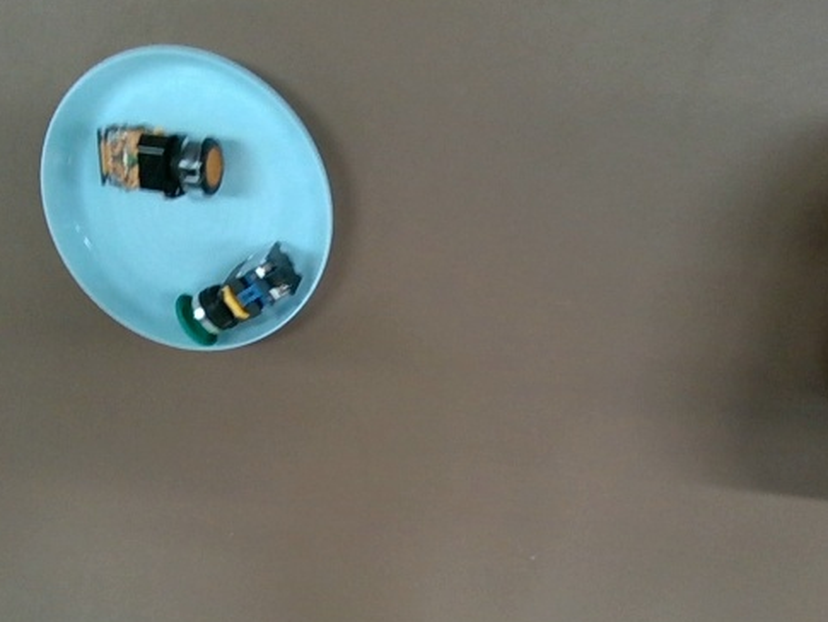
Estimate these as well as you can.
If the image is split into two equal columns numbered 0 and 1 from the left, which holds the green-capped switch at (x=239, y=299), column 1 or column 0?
column 0
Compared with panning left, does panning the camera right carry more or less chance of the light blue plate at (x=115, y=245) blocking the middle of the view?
less
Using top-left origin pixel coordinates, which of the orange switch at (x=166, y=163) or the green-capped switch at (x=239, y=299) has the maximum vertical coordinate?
the green-capped switch
